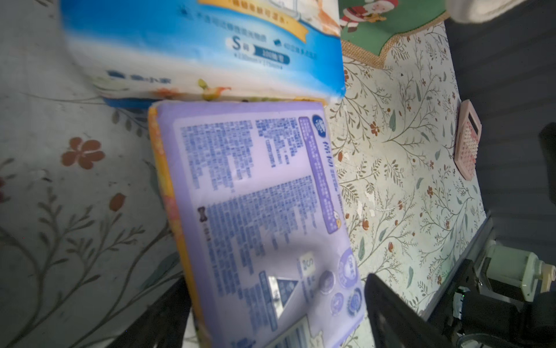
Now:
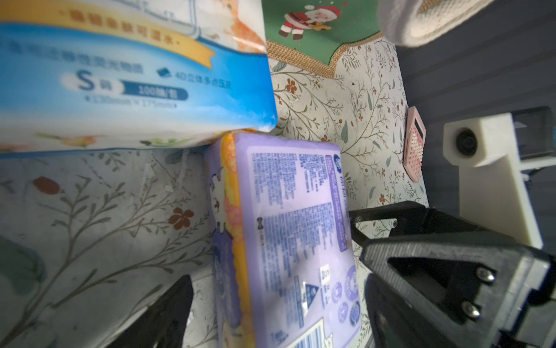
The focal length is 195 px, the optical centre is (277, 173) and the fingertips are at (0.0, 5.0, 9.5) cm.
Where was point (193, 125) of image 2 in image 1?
[288, 85]
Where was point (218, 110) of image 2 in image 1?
[306, 75]
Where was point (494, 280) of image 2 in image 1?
out of view
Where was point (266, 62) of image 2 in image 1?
[339, 43]
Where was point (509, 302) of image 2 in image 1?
out of view
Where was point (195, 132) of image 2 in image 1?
[286, 92]
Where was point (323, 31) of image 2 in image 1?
[377, 22]
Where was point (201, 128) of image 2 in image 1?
[292, 89]
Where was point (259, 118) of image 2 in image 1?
[332, 88]
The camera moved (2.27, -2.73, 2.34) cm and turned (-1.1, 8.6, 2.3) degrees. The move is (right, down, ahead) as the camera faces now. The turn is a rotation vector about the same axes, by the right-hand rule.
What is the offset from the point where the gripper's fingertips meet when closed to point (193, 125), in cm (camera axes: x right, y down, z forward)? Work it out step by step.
In image 1: (288, 85)
Lens distortion: small
Without the rotation = (288, 85) rotated by (1.1, -8.6, -2.3) degrees = (255, 80)
Disparity in x = 255 - 193 = 62 px
Pixels from centre = 255 - 277 = -22 px
Depth = (focal length · move right - pixels from centre · move ahead) / disparity = (195 · 2.27 - (-22) · 2.34) / 62 = (442.65 - (-51.48)) / 62 = 494.13 / 62 = 8.0 cm
Right of the camera ≈ -3.4 cm
Down from the camera ≈ -1.8 cm
From the fingertips = (right, down, depth) - fingertips = (-3.4, -1.8, 8.0) - (0.0, 5.0, 9.5) = (-3.4, -6.8, -1.5) cm
Between the fingers? no
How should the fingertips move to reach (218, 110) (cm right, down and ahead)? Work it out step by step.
In image 1: (306, 75)
Lens distortion: small
Without the rotation = (306, 75) rotated by (1.1, -8.6, -2.3) degrees = (273, 71)
Disparity in x = 273 - 218 = 55 px
Pixels from centre = 273 - 277 = -4 px
Depth = (focal length · move right - pixels from centre · move ahead) / disparity = (195 · 2.27 - (-4) · 2.34) / 55 = (442.65 - (-9.36)) / 55 = 452.01 / 55 = 8.2 cm
Right of the camera ≈ -2.5 cm
Down from the camera ≈ -2.5 cm
From the fingertips = (right, down, depth) - fingertips = (-2.5, -2.5, 8.2) - (0.0, 5.0, 9.5) = (-2.5, -7.5, -1.3) cm
Between the fingers? no
